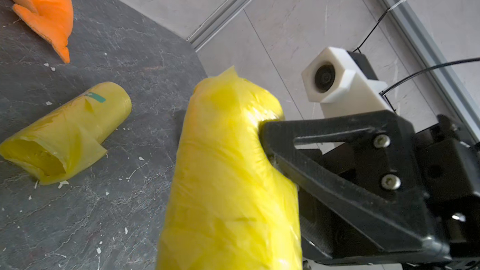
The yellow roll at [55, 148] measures 6.0 centimetres across.
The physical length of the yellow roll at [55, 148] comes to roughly 13.0 centimetres.
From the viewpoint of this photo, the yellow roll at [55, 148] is 19.2 centimetres away.
